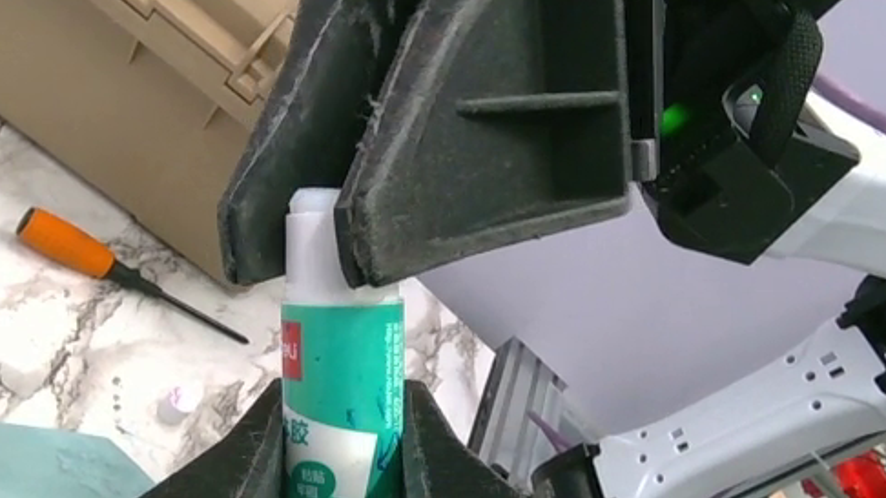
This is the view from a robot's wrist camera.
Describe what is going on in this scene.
A robot gripper with dark, scuffed jaws is at the white top of a green and white glue stick, above a white marbled surface. A screwdriver with an orange handle lies to the left, near a large beige plastic object. On the right are white and black mechanical parts in front of a pale lilac-grey background.
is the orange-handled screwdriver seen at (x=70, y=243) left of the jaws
Yep.
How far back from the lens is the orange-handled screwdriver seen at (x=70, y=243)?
19.4 in.
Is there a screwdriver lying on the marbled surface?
Yes, there is one.
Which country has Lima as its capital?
Lima is the capital of Peru.
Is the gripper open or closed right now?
The gripper is partly closed, with its jaws around the white top of a green and white tube.
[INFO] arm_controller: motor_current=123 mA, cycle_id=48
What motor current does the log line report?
The log line reports a motor current of 123 mA.
